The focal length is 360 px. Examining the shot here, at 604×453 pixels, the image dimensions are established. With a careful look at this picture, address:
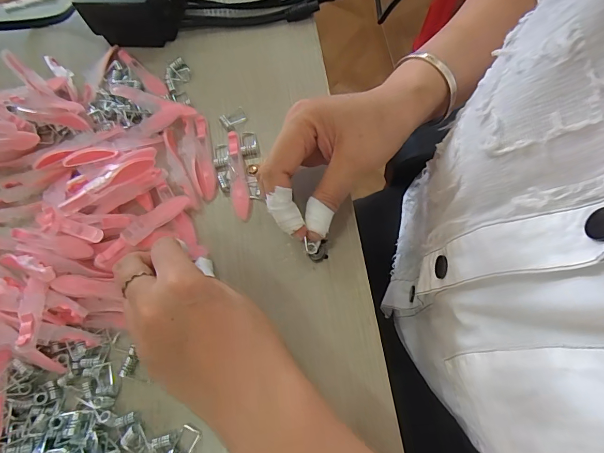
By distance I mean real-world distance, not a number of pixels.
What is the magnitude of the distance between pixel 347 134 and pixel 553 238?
12.0 centimetres

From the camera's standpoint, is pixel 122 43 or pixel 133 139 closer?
pixel 133 139

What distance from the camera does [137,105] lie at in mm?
323

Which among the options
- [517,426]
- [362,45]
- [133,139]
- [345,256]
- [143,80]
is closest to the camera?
[517,426]

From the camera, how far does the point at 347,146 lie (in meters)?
0.221

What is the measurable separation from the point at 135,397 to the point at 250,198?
0.166 meters

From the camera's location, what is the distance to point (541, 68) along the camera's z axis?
0.559 feet

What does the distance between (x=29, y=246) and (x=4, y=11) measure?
0.323 metres

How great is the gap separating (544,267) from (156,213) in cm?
25.4

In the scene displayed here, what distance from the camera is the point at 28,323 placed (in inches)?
9.60

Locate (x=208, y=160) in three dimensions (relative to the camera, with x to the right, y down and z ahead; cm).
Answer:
(-7.9, -5.5, 30.4)

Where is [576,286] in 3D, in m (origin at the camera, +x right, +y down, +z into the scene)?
(0.115, 0.025, 0.151)

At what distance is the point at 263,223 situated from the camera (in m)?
0.291

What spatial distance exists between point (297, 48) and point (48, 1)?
0.304m

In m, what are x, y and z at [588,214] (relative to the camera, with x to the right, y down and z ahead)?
(0.125, -0.005, 0.157)

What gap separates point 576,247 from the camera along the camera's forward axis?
15.5 centimetres

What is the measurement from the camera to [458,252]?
0.677 feet

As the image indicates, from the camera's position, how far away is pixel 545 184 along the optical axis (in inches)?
6.72

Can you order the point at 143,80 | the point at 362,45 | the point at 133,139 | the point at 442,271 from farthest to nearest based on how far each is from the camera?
the point at 362,45
the point at 143,80
the point at 133,139
the point at 442,271

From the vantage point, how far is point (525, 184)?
0.177 meters

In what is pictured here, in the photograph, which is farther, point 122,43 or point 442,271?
point 122,43

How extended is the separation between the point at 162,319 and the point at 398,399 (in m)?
0.262

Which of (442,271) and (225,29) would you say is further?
(225,29)
